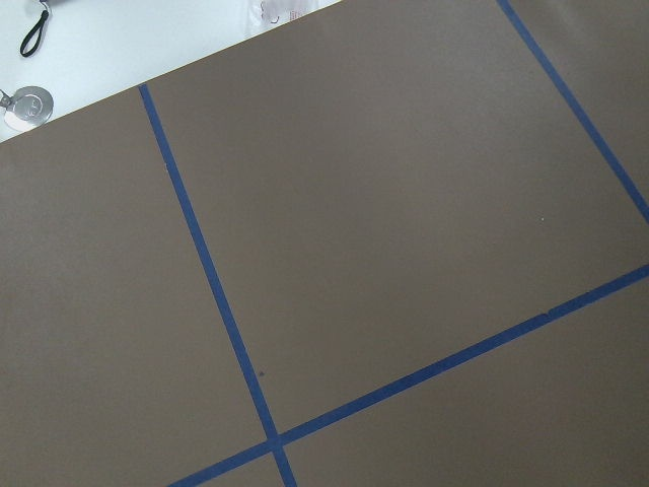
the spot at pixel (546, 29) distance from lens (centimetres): 50.7
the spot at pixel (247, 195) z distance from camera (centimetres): 48.1
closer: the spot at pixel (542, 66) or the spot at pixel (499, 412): spot at pixel (499, 412)
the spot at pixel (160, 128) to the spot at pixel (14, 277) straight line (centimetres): 21.2
